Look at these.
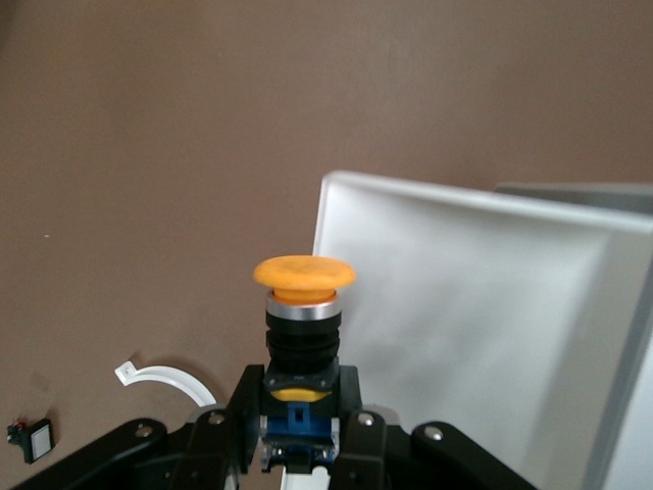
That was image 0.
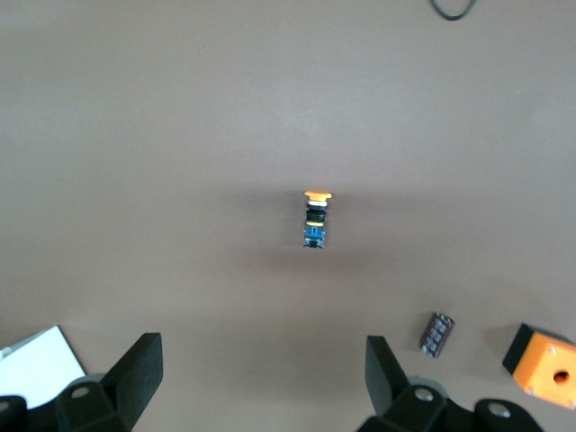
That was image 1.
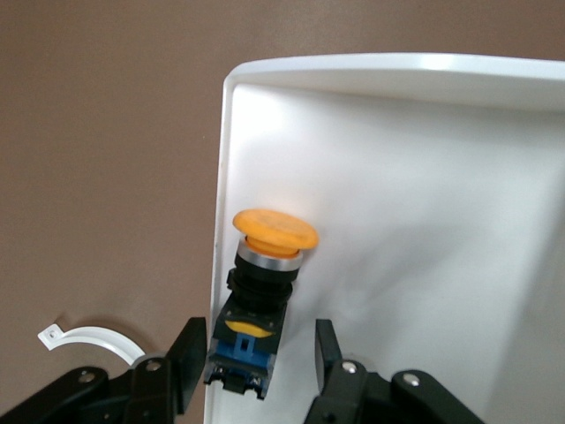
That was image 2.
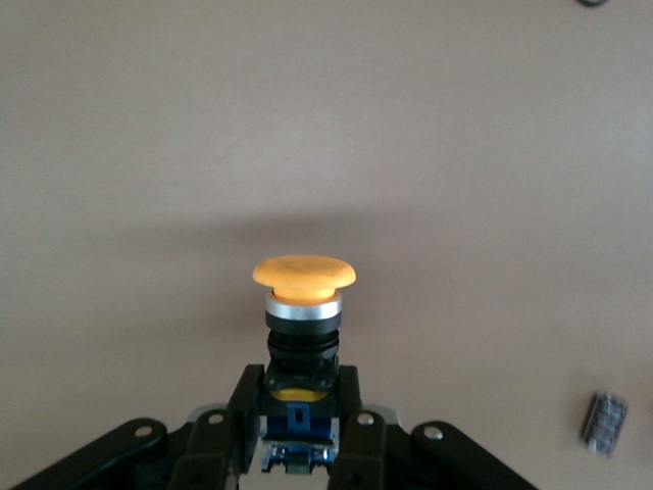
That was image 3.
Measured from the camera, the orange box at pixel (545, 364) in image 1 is forty-seven centimetres away.
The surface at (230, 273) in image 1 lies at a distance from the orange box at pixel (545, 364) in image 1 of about forty-seven centimetres.
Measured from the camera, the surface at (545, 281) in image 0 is twenty-two centimetres away.
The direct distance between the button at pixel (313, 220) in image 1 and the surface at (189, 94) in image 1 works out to twenty-six centimetres.
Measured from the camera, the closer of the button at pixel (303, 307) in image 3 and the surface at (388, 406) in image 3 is the button at pixel (303, 307) in image 3.
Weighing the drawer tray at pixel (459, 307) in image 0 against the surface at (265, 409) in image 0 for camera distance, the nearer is the surface at (265, 409) in image 0.
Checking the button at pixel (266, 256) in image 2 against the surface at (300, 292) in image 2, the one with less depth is the button at pixel (266, 256) in image 2.
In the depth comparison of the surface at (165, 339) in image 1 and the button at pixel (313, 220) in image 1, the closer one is the button at pixel (313, 220) in image 1.
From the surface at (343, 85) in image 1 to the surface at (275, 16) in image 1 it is thirteen centimetres.
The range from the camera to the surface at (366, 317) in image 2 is eighteen centimetres.
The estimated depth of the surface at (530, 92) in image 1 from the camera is forty-seven centimetres.
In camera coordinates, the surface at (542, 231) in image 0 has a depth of twenty-one centimetres.
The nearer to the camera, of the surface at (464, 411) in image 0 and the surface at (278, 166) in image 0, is the surface at (464, 411) in image 0.
